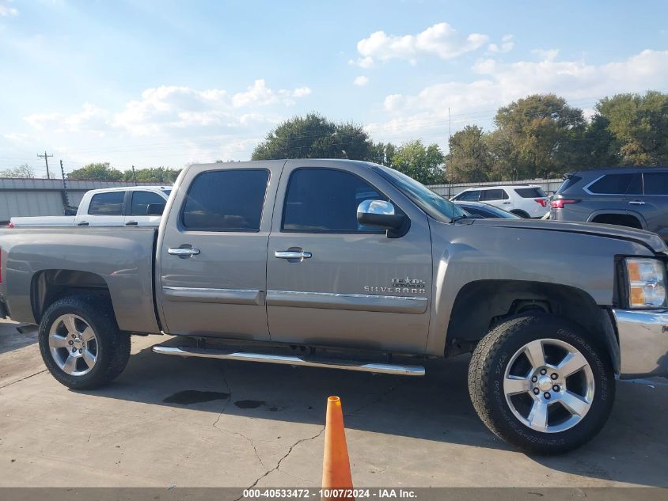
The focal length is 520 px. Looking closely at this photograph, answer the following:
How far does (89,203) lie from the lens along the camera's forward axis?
11.3 metres

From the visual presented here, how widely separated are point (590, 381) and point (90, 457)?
11.0 ft

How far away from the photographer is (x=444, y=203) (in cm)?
442

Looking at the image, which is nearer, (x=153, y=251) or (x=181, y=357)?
(x=153, y=251)

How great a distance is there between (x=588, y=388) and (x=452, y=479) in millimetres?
1065

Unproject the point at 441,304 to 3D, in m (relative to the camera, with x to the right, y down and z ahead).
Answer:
(0.74, 0.37, 3.56)

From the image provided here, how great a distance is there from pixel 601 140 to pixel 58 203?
48.0 m

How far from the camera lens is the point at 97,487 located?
314 centimetres

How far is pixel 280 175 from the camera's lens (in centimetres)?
421

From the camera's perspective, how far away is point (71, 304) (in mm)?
4627

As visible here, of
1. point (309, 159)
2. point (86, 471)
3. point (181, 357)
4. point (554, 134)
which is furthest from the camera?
point (554, 134)

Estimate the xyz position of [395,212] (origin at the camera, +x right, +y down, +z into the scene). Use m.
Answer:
(0.45, -0.28, 3.76)

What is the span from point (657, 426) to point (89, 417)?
4353 mm

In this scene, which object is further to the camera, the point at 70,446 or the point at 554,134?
the point at 554,134

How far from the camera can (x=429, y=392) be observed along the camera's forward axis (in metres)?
4.52

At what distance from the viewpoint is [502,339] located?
3.39 metres

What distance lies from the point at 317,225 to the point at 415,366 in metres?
1.28

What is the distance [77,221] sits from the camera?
10.1m

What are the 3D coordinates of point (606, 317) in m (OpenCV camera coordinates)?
(1.75, 0.43, 3.31)

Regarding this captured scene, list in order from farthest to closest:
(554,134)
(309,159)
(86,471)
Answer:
(554,134) > (309,159) > (86,471)

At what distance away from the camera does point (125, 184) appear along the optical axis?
135ft

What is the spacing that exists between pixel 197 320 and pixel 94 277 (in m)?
1.16
